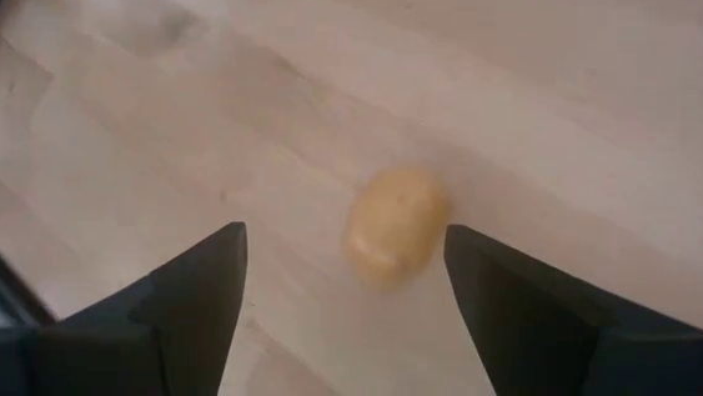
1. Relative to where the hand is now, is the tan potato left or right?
right
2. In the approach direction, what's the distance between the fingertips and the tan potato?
0.068 m
